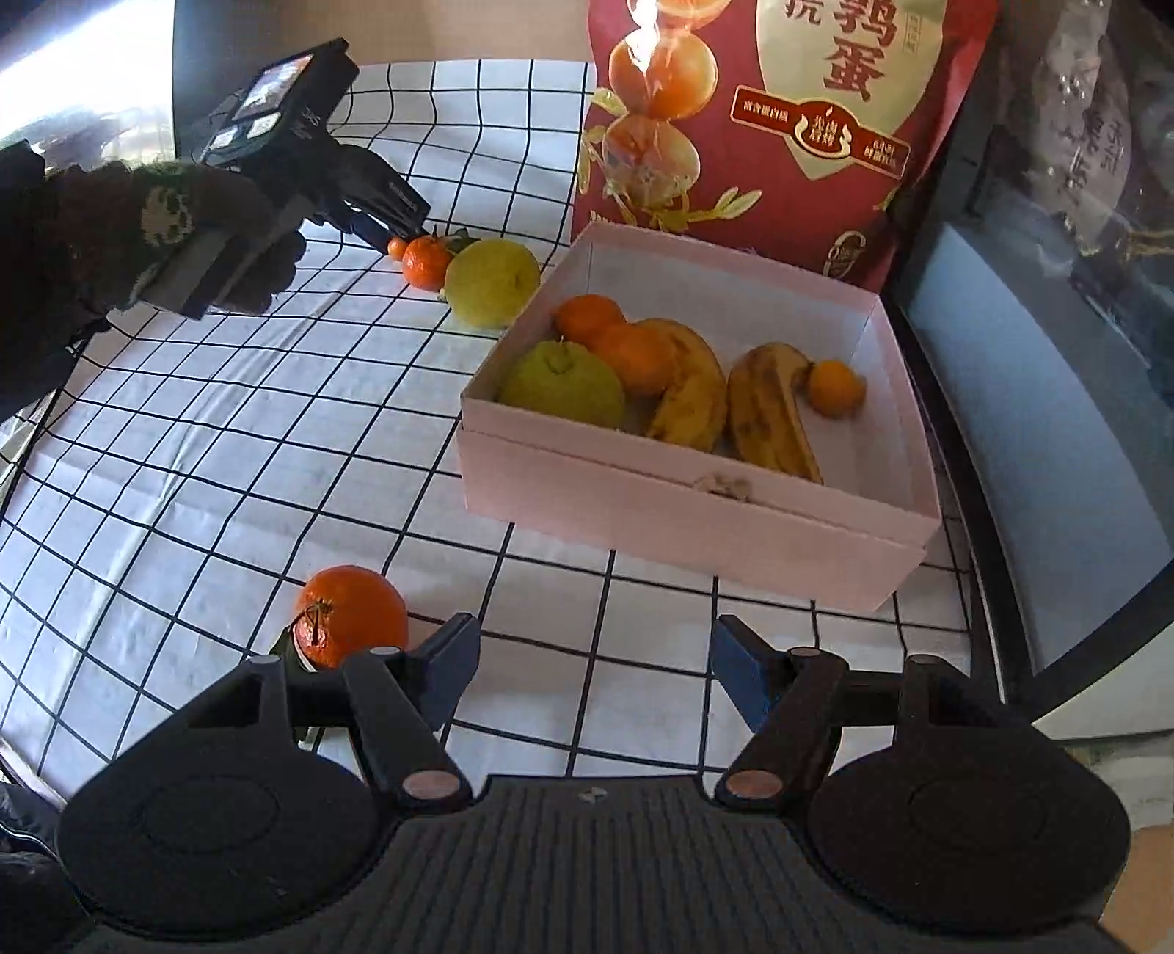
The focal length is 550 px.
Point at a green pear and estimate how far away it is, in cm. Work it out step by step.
Position in the image: (560, 379)
Edge pixels: (511, 368), (623, 393)
Size in the image = sqrt((623 - 511)^2 + (393 - 368)^2) = 115 px
Actual size: about 5.0 cm
Distance from the camera = focal length * actual size / size in the image = 550 * 5.0 / 115 = 23.9 cm
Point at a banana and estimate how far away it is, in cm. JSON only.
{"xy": [764, 412], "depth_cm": 26.6}
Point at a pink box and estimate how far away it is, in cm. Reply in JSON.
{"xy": [841, 544], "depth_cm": 20.2}
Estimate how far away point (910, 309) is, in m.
0.353
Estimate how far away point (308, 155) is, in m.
0.216
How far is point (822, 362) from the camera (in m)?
0.308
